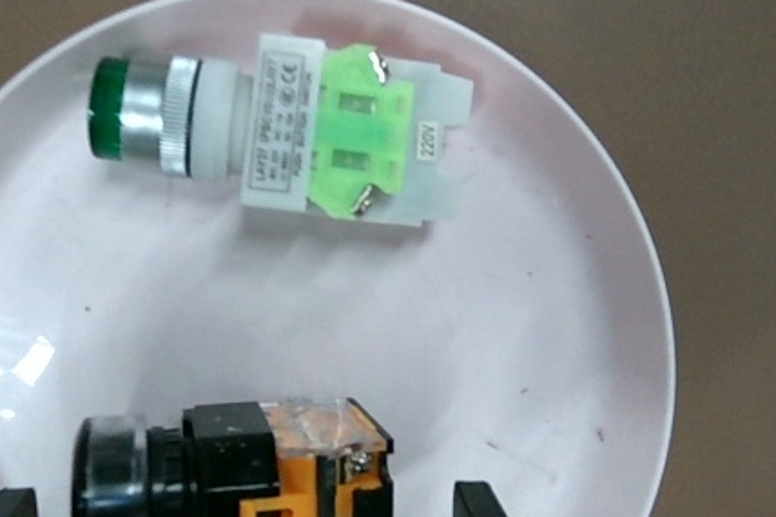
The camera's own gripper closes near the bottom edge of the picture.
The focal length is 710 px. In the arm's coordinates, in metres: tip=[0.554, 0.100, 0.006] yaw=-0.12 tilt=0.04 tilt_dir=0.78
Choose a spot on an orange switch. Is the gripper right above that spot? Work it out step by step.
Orange switch: pixel (234, 490)
Where the gripper would land: (249, 502)
Gap right in the picture ≈ -0.002 m
Gap up in the picture ≈ 0.012 m
Picture right, in the arm's axes = (cos(yaw), sin(yaw)) = (cos(-0.12), sin(-0.12)) = (0.993, -0.120)
Picture up, in the arm's axes = (-sin(yaw), cos(yaw)) = (0.120, 0.993)
Move = gap right * picture right + gap up * picture up = -0.002 * (0.993, -0.120) + 0.012 * (0.120, 0.993) = (-0.001, 0.012) m
Goal = tip + move = (0.554, 0.100) + (-0.001, 0.012) = (0.553, 0.112) m
Length of the move = sqrt((-0.001)^2 + 0.012^2) = 0.012 m
Lined up (within 0.02 m)? 0.012 < 0.02, so yes
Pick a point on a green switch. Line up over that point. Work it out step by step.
Green switch: pixel (280, 133)
Where the gripper would land: (249, 502)
Gap right in the picture ≈ 0.008 m
Gap up in the picture ≈ 0.085 m
Picture right, in the arm's axes = (cos(yaw), sin(yaw)) = (cos(-0.12), sin(-0.12)) = (0.993, -0.120)
Picture up, in the arm's axes = (-sin(yaw), cos(yaw)) = (0.120, 0.993)
Move = gap right * picture right + gap up * picture up = 0.008 * (0.993, -0.120) + 0.085 * (0.120, 0.993) = (0.018, 0.083) m
Goal = tip + move = (0.554, 0.100) + (0.018, 0.083) = (0.572, 0.183) m
Length of the move = sqrt(0.018^2 + 0.083^2) = 0.085 m
Already lined up (within 0.02 m)? 0.085 >= 0.02, so no
